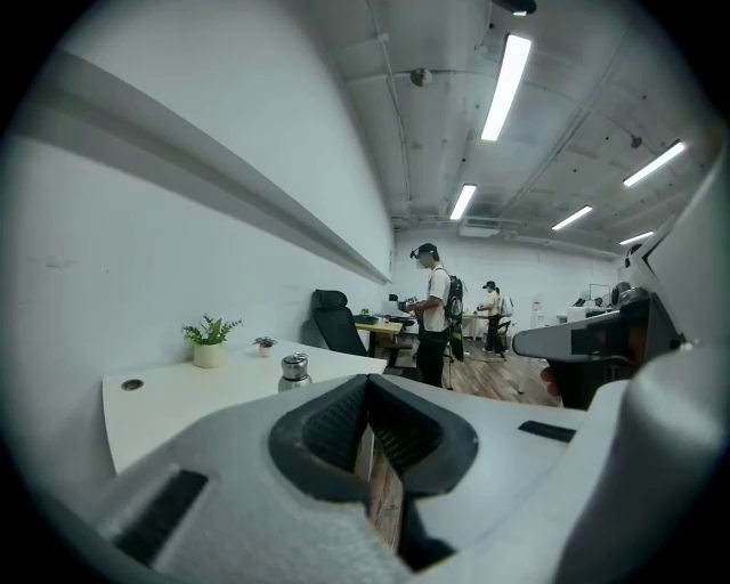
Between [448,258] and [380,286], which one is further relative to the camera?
[448,258]

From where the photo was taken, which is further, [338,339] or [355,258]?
[355,258]

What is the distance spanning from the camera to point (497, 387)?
1682 mm

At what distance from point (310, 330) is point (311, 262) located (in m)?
0.503

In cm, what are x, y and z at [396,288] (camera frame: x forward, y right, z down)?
(468.7, 88.3, -7.6)

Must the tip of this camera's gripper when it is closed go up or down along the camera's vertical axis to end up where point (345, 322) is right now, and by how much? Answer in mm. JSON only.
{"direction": "down", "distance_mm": 205}

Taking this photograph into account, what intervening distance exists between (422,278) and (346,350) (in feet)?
12.415

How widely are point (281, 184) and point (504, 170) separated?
346.1 centimetres

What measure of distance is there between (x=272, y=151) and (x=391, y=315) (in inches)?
106.42

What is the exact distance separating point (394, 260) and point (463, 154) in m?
3.061

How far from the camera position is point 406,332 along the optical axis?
4.376m

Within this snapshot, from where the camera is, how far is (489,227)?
3.439 meters

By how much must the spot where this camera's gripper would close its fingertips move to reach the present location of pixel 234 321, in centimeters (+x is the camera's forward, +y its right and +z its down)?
(52.8, -57.2, 7.9)

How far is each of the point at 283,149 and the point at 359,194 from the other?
1.186 m

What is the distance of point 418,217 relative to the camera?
3863 millimetres

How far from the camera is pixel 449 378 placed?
2045 millimetres

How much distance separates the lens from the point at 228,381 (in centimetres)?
38.5

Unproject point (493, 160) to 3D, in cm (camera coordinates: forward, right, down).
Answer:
(193.5, 203.2, -206.3)

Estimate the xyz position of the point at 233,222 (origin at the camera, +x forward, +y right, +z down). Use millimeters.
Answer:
(598, -555, -288)

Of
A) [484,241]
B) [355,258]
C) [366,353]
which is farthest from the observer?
[484,241]

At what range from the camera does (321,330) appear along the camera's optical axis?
1.086 m

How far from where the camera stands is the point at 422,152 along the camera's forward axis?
2.096m

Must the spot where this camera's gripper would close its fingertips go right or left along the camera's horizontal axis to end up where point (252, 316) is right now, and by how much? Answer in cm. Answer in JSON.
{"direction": "left", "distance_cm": 54.4}

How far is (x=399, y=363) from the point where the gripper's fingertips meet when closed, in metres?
2.715

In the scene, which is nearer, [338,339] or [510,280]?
[338,339]

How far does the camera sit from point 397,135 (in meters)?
1.749

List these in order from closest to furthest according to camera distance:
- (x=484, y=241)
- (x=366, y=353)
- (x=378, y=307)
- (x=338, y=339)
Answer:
(x=338, y=339), (x=366, y=353), (x=378, y=307), (x=484, y=241)
